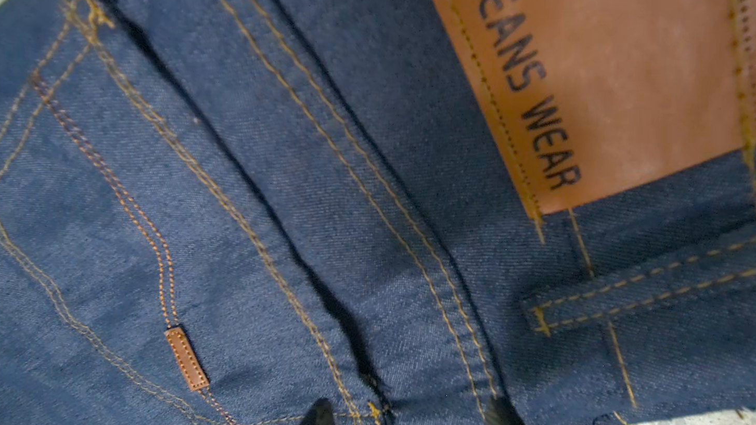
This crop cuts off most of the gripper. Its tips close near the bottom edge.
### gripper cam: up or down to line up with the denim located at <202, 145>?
Up.

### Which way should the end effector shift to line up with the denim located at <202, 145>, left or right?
My answer: left.

